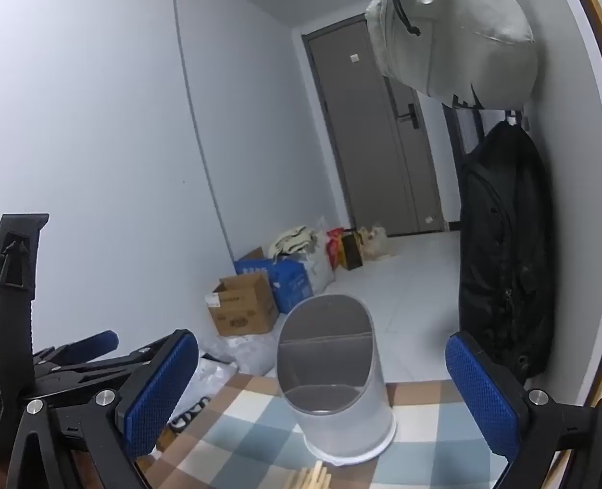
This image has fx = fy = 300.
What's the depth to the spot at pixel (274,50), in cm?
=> Roughly 202.7 cm.
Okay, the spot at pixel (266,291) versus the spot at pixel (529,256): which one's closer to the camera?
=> The spot at pixel (529,256) is closer to the camera.
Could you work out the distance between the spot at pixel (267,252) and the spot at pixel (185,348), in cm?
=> About 167.4 cm, straight-line.
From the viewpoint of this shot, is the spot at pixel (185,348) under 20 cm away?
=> Yes
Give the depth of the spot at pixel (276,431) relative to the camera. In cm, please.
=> That's 35.4 cm.
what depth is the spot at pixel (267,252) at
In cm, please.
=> Looks like 176.7 cm.
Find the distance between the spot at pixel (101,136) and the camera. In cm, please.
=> About 93.4 cm.
